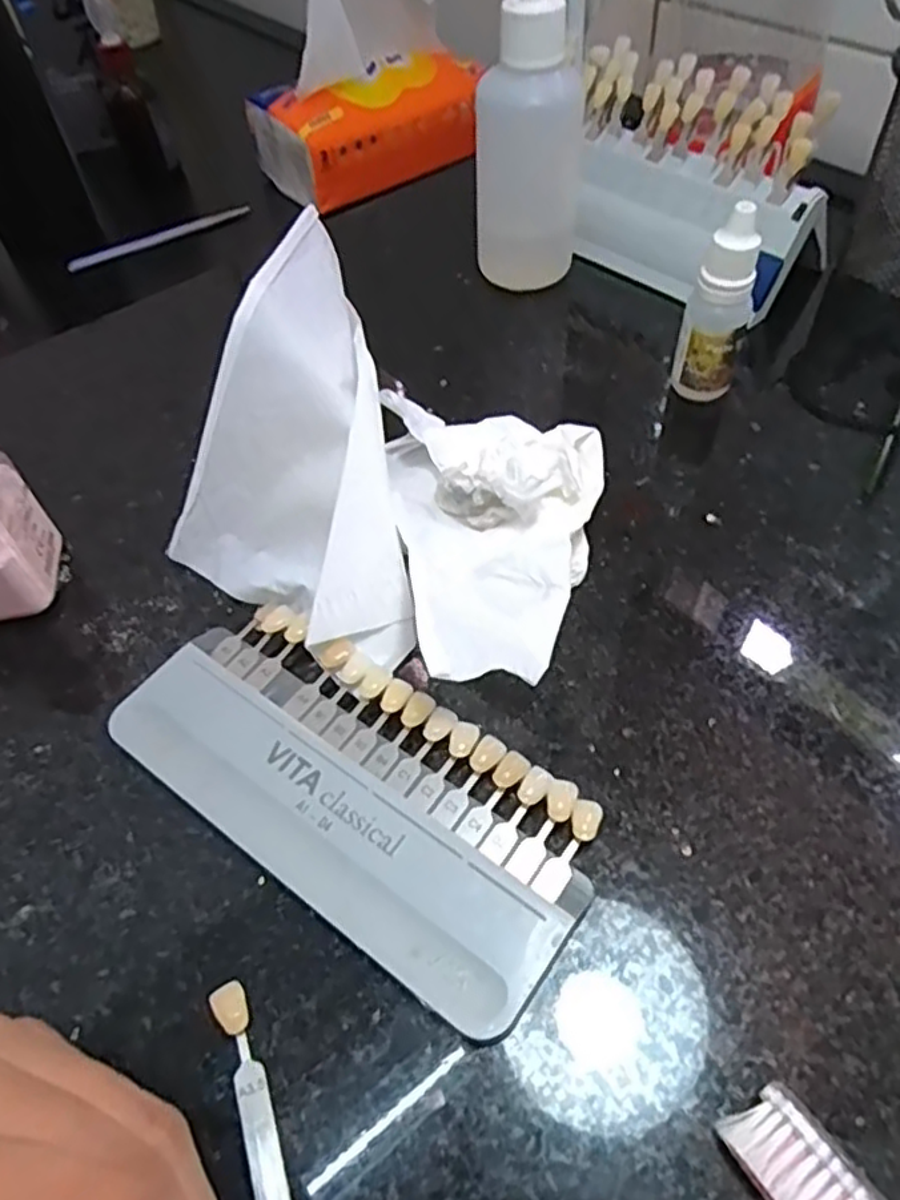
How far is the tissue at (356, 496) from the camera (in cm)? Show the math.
Endpoints: (217, 367), (581, 584)
Real size ≈ 14.2 cm
Size in the image = √((581 - 217)² + (584 - 367)²) = 424 px
Focal length ≈ 770 px
Distance = focal length × real size / size in the image = 770 × 14.2 / 424 = 25.8 cm
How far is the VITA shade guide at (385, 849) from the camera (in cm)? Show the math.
Endpoints: (190, 642), (559, 955)
Real size ≈ 14.1 cm
Size in the image = √((559 - 190)² + (955 - 642)²) = 484 px
Distance = focal length × real size / size in the image = 770 × 14.1 / 484 = 22.4 cm
